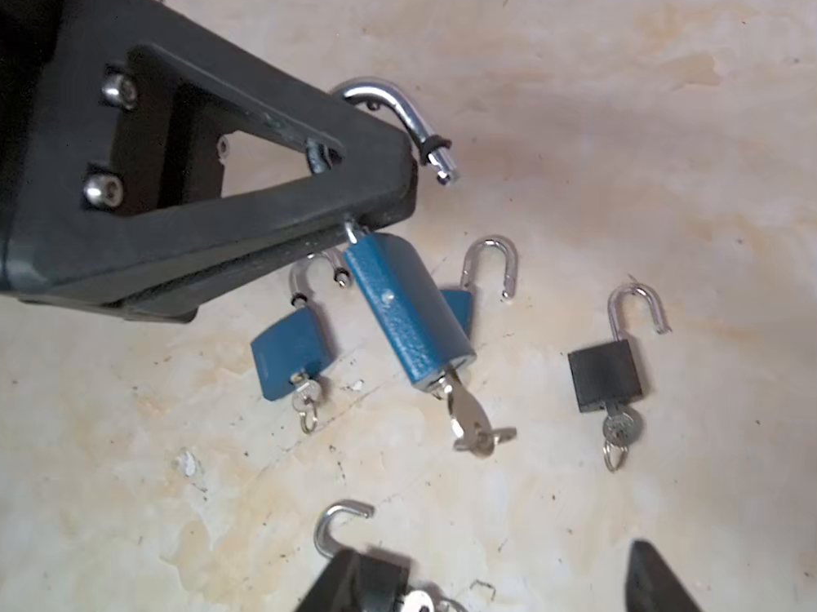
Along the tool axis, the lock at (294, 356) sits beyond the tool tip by 214 mm.
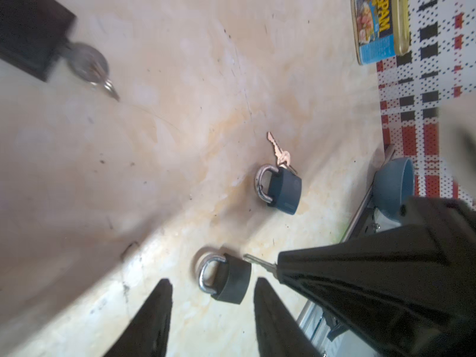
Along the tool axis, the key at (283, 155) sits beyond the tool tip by 131 mm.
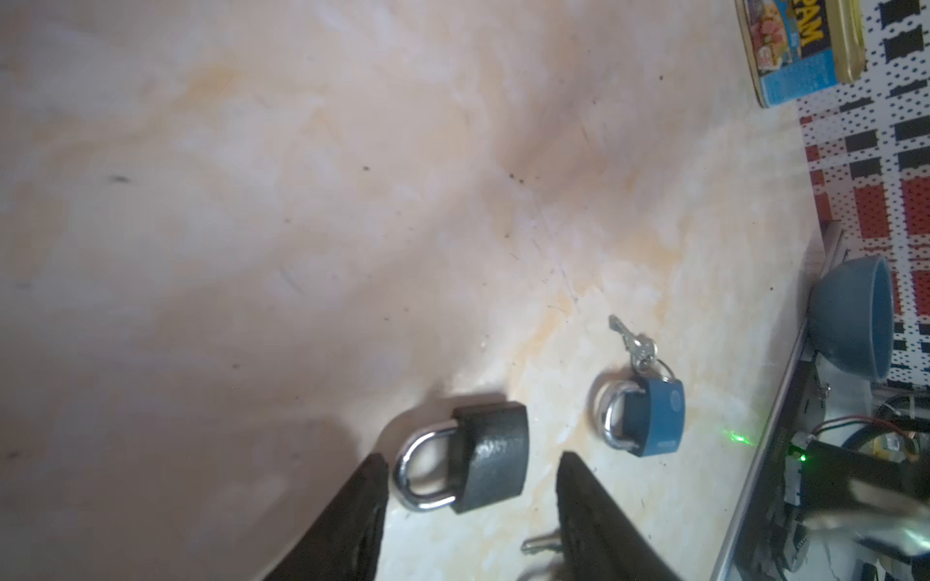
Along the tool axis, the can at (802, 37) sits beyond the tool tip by 222 mm.
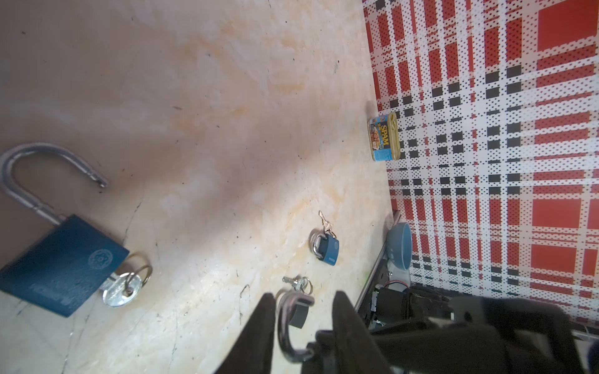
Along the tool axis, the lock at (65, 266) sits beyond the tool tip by 19 mm.
